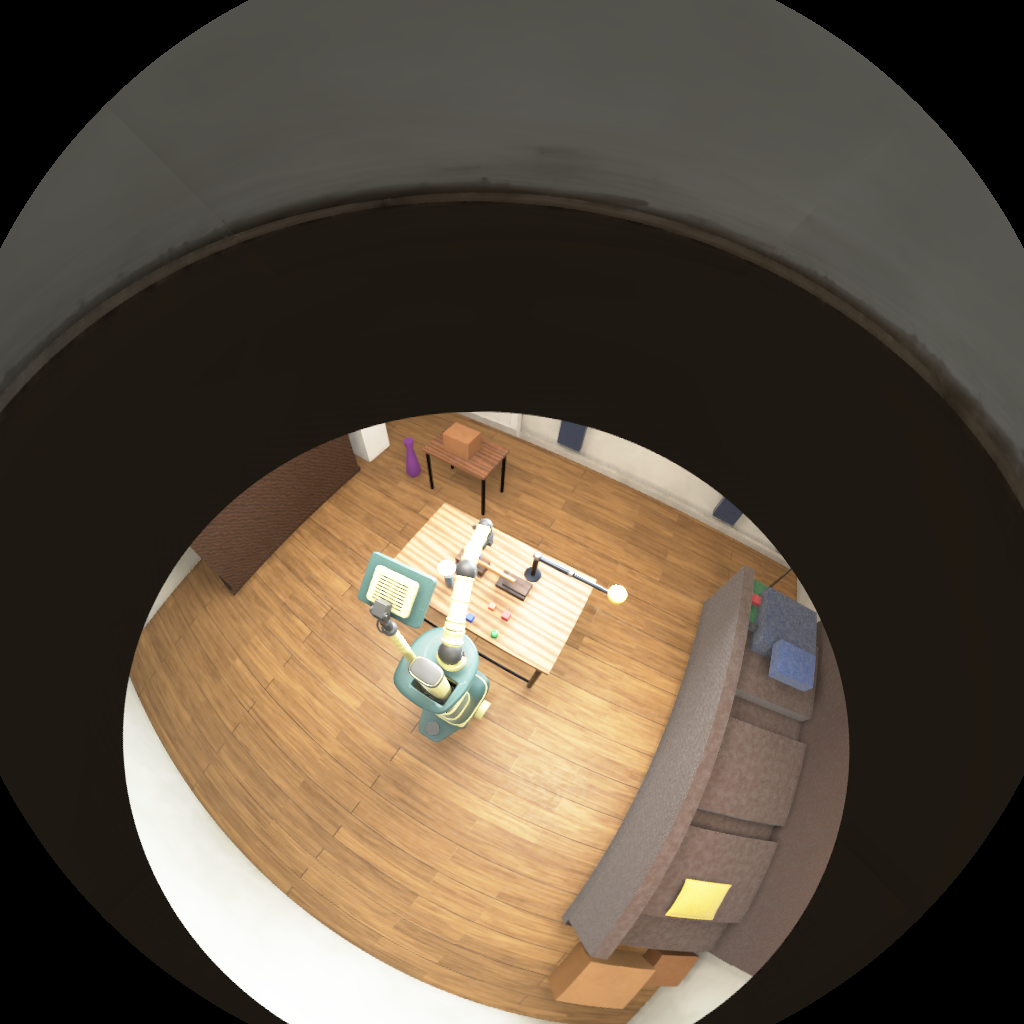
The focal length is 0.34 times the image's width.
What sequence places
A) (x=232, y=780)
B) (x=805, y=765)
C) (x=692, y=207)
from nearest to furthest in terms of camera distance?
(x=692, y=207) → (x=805, y=765) → (x=232, y=780)

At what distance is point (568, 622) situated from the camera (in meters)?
1.98

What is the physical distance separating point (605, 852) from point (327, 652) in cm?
268.2

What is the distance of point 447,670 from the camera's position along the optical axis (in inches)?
59.27

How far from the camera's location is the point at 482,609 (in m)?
2.00

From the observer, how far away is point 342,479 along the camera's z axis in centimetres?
350.0

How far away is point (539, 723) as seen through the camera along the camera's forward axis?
2244 millimetres

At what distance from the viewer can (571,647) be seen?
264.6cm

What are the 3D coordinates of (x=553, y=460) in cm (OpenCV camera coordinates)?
(48.6, -60.3, 401.3)

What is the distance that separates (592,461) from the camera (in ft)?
12.87

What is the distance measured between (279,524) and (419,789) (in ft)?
8.77

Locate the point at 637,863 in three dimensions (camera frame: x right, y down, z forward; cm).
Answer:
(74.0, 207.3, 119.0)

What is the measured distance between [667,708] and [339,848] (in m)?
2.79

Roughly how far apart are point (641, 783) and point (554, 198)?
4.85m

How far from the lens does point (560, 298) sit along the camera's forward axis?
3.5cm

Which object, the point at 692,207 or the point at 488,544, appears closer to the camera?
the point at 692,207

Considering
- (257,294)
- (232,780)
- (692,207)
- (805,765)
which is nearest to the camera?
(257,294)

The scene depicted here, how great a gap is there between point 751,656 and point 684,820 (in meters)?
1.30

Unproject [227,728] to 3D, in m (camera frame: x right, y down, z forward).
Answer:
(-2.395, 1.823, 1.808)

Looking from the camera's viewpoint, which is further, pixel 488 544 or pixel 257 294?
pixel 488 544

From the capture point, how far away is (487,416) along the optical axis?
4.26 m

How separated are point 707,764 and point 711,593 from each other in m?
1.89
